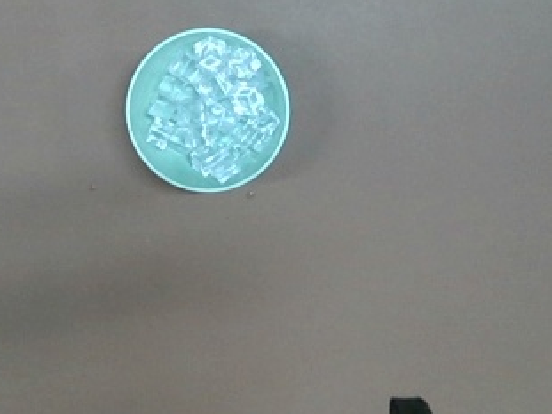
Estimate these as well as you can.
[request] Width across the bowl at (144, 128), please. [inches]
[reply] 5.4 in
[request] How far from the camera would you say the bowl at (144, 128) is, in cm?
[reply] 58.2 cm
